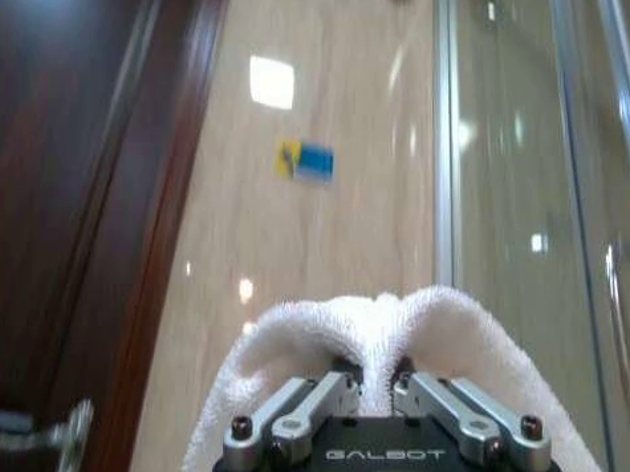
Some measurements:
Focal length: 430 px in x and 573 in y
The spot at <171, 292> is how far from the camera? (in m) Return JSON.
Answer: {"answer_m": 0.775}
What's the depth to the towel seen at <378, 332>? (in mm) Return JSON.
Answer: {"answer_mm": 187}
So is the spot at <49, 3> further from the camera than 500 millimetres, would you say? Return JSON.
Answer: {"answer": true}
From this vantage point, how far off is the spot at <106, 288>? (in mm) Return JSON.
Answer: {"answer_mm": 858}
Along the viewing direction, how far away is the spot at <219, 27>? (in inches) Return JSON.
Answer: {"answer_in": 37.4}
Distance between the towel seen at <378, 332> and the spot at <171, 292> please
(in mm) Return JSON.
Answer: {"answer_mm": 650}
